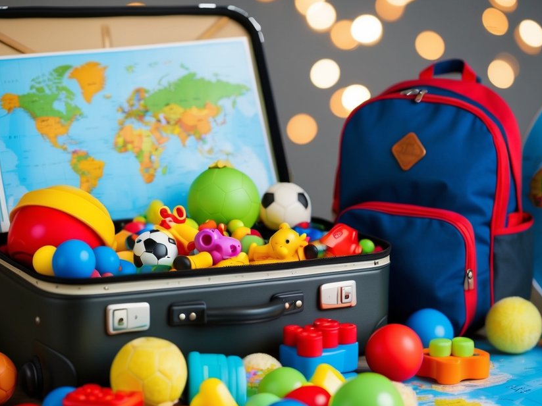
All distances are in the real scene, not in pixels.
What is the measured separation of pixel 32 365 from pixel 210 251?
34 centimetres

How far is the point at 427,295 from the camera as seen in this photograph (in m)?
1.42

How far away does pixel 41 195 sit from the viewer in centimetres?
127

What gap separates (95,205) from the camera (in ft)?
4.35

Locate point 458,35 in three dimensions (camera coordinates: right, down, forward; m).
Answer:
(0.53, -0.48, 2.40)

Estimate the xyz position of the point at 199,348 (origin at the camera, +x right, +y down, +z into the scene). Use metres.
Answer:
(-0.10, 0.21, 1.19)

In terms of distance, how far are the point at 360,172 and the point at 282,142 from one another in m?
0.27

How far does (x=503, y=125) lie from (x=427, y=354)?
17.6 inches

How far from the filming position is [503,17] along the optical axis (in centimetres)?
239

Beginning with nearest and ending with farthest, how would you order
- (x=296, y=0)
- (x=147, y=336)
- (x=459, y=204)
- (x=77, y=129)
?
(x=147, y=336), (x=459, y=204), (x=77, y=129), (x=296, y=0)

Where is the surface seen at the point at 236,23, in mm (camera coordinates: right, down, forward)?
(-74, -391, 1851)

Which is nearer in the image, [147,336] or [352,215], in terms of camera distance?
[147,336]

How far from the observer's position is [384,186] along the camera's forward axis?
4.98 ft

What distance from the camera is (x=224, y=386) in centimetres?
103

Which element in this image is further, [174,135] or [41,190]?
[174,135]

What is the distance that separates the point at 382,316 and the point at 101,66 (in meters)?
0.79

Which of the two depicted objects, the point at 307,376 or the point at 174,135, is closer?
the point at 307,376

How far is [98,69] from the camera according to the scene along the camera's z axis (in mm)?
1728

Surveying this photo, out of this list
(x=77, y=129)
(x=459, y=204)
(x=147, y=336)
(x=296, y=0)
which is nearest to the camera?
(x=147, y=336)

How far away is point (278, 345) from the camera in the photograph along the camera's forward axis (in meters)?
1.25

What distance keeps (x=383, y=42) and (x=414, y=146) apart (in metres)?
1.02

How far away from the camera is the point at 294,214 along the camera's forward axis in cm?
159

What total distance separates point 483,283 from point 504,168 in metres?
0.20
